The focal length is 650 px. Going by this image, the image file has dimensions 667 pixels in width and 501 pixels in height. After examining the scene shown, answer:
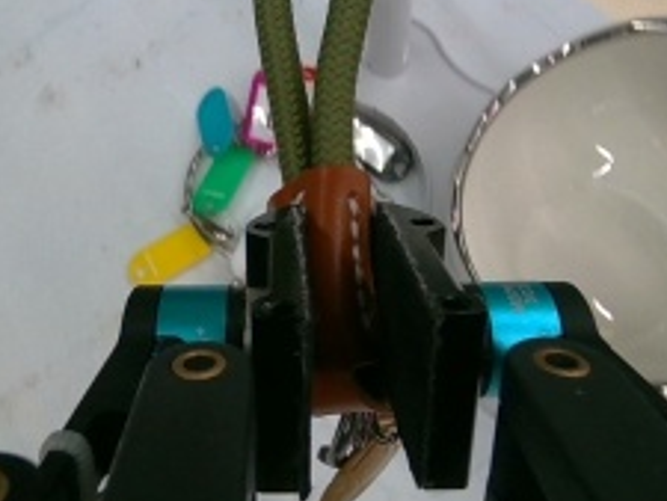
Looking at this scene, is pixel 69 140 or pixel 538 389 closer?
pixel 538 389

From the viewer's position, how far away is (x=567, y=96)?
247mm

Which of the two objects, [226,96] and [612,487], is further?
[226,96]

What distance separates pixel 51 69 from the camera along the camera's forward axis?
0.361 metres

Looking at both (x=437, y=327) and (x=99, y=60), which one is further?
(x=99, y=60)

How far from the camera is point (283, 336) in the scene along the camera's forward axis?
2.93 inches

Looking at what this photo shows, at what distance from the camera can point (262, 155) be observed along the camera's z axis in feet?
1.075

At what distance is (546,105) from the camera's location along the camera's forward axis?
0.247 meters

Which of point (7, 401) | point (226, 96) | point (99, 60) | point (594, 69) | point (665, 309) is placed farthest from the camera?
point (99, 60)

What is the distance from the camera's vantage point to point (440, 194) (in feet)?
1.004

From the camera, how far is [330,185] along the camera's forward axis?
9.6 cm

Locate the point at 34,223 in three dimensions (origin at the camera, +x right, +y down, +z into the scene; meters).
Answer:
(-0.160, -0.014, 0.330)

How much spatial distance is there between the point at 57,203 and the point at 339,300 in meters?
0.282

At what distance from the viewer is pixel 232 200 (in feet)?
1.059

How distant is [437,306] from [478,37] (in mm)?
306

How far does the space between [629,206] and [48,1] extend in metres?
0.343

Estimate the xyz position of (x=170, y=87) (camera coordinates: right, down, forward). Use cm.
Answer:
(-9.2, -9.1, 35.1)

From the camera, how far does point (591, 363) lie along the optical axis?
0.232 feet

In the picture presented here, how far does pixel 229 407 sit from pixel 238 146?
278 mm

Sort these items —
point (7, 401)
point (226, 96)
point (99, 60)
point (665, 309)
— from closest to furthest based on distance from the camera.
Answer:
1. point (665, 309)
2. point (7, 401)
3. point (226, 96)
4. point (99, 60)

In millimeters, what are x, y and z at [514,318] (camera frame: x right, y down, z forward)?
(22, 8, 81)

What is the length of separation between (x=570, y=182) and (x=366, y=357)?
0.226 meters

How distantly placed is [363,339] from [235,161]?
242 millimetres
